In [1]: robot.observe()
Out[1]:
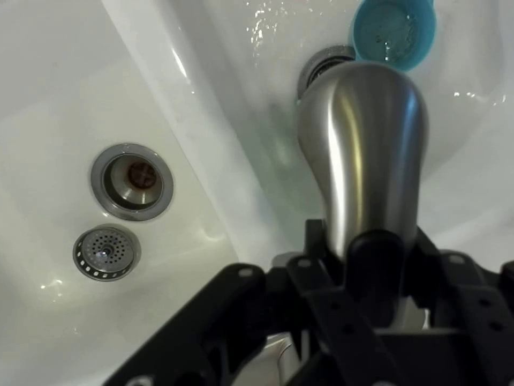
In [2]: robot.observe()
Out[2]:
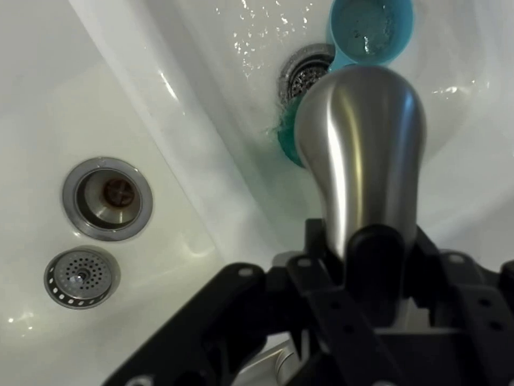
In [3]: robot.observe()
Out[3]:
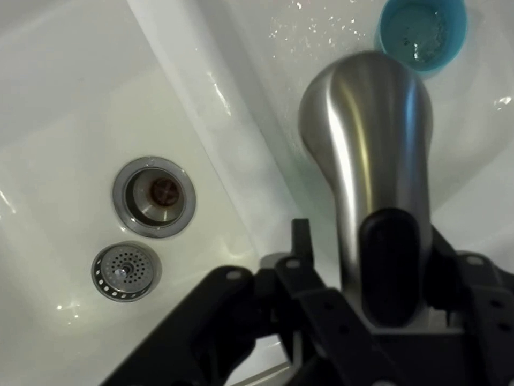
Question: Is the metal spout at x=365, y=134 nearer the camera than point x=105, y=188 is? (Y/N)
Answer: Y

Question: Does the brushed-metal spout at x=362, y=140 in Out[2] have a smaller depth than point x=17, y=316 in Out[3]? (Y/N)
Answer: Y

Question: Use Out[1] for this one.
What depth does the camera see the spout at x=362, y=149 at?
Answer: 13.5 cm

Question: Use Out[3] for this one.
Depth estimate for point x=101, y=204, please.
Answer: 55.5 cm

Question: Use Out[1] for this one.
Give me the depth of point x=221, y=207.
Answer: 39.8 cm

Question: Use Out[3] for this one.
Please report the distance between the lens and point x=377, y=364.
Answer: 7.3 cm

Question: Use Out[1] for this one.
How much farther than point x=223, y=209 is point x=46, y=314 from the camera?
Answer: 18.8 cm

